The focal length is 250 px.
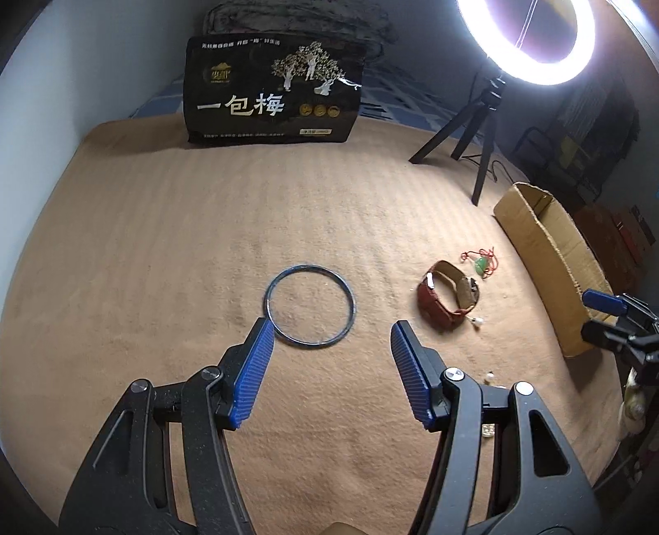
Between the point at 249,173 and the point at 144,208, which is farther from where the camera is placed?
the point at 249,173

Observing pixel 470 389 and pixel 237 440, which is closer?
pixel 470 389

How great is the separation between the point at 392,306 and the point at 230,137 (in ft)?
0.94

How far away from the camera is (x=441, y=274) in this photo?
0.24 metres

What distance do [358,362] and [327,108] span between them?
30.8 centimetres

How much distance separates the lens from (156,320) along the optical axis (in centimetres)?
15.8

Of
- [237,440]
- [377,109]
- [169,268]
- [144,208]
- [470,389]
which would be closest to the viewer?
[470,389]

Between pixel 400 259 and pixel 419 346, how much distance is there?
0.16 meters

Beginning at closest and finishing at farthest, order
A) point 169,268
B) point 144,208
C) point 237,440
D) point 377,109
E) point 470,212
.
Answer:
point 237,440
point 169,268
point 144,208
point 470,212
point 377,109

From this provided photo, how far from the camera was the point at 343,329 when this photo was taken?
188 millimetres

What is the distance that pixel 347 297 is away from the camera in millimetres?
206

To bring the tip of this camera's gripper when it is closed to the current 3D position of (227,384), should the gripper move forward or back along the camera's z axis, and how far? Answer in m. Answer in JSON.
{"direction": "back", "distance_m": 0.060}

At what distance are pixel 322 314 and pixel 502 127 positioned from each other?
2185 mm

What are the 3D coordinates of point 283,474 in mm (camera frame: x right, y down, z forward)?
(-30, 139, 118)

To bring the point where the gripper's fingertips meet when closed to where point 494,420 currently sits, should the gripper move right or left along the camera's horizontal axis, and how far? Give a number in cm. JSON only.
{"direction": "right", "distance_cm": 5.5}

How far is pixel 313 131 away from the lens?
32.2 cm

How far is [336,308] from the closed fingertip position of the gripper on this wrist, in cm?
6.8

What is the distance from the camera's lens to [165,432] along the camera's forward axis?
0.06m

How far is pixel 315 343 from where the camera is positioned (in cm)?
17.9

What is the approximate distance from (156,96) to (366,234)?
65.2cm

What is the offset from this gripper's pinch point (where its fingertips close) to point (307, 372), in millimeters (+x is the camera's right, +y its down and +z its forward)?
(-15, 44, 34)

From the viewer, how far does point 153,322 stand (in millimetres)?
156

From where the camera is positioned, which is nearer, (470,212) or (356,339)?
(356,339)

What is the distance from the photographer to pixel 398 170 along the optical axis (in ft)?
1.11

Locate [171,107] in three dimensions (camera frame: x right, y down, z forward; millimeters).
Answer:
(-347, -332, 398)

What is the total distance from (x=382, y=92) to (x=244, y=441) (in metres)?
0.84

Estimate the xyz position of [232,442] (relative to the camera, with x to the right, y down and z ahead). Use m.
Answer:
(-0.063, 0.119, 0.124)
